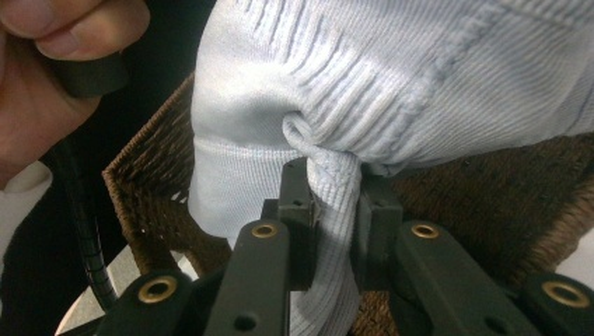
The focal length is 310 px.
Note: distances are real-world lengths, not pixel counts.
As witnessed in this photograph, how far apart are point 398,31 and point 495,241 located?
181 millimetres

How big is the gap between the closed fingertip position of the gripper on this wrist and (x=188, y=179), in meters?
0.212

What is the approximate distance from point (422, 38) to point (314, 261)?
0.202ft

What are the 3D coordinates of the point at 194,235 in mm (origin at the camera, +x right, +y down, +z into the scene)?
(-87, 57, 260)

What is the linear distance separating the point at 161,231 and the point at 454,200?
0.704ft

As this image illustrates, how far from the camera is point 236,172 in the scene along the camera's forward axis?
10.0cm

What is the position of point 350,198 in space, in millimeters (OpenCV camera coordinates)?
(15, 8, 82)

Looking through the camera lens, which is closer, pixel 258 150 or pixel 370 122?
pixel 370 122

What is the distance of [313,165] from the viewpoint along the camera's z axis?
0.283ft

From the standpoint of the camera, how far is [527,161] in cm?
20.5

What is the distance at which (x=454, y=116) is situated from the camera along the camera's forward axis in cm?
8.9

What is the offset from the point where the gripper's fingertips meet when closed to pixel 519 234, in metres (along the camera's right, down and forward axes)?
(0.132, 0.033, 0.078)

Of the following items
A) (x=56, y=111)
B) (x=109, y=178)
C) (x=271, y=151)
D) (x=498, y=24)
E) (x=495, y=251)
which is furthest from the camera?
(x=109, y=178)

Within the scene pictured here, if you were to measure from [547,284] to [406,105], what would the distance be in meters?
0.051

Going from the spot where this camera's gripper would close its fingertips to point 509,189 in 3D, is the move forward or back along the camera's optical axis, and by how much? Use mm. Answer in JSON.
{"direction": "forward", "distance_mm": 91}

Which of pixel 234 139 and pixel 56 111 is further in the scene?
pixel 56 111

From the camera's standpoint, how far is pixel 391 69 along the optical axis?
7.5 cm

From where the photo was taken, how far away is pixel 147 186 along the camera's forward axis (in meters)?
0.268

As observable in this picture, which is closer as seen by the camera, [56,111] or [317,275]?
[317,275]

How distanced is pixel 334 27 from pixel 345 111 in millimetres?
21

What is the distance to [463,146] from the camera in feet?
0.314

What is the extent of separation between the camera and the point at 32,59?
0.111m

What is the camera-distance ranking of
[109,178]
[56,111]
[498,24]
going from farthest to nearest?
[109,178], [56,111], [498,24]

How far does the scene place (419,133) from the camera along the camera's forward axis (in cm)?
9.1

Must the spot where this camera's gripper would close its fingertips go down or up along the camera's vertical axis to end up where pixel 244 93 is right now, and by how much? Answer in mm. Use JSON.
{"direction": "up", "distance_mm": 30}

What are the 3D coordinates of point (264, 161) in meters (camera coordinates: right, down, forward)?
(-0.010, -0.002, 0.097)
